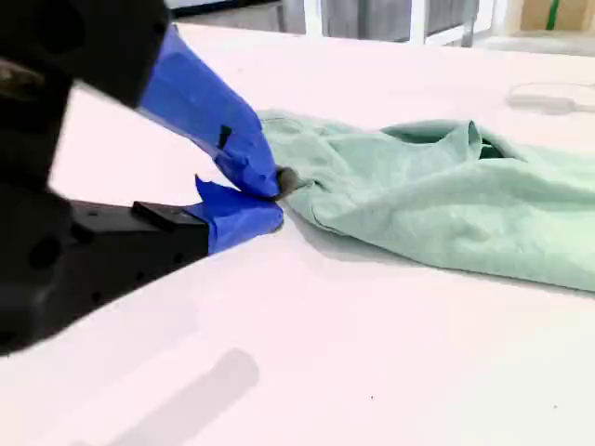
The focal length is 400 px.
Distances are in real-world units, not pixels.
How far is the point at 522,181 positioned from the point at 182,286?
16.6cm

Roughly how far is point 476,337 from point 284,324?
0.072 meters

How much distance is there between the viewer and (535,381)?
133mm

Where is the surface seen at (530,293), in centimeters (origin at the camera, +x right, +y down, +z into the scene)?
(8.7, 3.5, 16.7)

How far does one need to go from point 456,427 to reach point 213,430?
0.237 ft

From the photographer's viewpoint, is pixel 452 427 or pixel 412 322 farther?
pixel 412 322

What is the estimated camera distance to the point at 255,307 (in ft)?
0.556

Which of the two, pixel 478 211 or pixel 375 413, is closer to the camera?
pixel 375 413

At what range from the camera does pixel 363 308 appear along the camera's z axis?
0.543ft

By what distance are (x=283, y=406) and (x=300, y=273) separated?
0.226 ft

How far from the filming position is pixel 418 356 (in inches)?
5.63

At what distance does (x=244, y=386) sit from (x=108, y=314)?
0.247 feet

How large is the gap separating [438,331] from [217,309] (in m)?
0.090

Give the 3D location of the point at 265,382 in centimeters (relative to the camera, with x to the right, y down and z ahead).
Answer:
(-1.8, 6.3, 13.7)

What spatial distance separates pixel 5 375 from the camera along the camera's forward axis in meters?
0.147

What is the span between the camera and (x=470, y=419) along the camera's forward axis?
12.2 centimetres

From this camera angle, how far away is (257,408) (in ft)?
0.424

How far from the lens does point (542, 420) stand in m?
0.121

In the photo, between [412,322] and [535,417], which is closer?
[535,417]

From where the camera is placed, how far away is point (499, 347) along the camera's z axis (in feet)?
0.475

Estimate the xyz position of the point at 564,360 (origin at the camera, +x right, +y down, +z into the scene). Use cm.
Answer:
(8.3, 5.4, 13.8)
